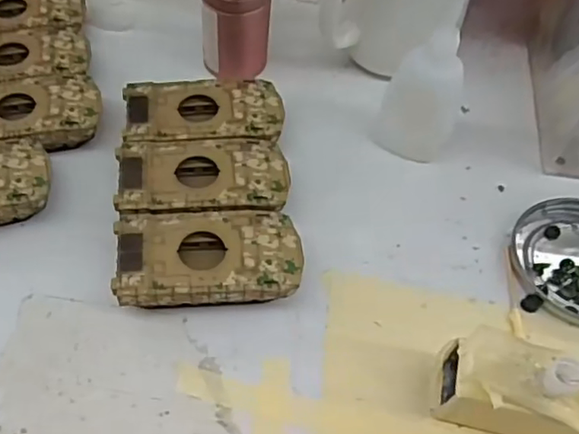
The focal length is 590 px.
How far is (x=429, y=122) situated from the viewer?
369mm

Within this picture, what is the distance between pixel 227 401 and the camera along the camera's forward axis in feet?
0.93

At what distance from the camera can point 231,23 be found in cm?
38.8

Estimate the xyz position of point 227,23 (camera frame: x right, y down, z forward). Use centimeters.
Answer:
(-4.1, -12.3, 38.7)

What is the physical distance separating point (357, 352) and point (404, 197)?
10.7cm

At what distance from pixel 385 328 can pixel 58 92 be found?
243 millimetres

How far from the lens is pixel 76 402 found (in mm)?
275

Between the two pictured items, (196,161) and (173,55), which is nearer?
(196,161)

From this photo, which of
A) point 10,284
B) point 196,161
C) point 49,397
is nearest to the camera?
point 49,397

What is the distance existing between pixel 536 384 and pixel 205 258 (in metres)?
0.16

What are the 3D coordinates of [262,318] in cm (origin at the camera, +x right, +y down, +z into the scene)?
(-1.5, 5.4, 31.1)

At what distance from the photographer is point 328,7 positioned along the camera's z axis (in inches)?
15.32

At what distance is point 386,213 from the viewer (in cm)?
36.3

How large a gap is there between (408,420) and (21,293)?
0.21 metres

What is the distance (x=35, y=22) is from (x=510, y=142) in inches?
12.93

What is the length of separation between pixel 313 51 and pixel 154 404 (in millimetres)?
275

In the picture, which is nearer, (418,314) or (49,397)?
(49,397)

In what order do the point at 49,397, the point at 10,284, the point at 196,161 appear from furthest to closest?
the point at 196,161 > the point at 10,284 > the point at 49,397

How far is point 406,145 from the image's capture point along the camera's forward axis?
381mm

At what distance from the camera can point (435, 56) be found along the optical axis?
1.134ft

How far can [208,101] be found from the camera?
37.5cm

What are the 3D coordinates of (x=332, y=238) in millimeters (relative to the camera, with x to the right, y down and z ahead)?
(23, 13, 348)

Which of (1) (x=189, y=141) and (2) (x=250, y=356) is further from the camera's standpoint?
(1) (x=189, y=141)
